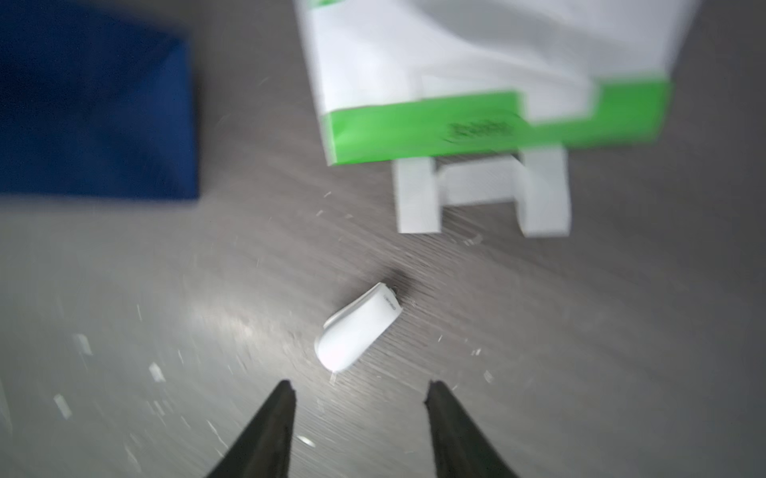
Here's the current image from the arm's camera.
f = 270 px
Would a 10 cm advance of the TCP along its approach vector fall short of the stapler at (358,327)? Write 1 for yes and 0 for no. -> 0
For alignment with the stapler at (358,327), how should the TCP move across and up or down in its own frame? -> left 0.8 cm, down 2.9 cm
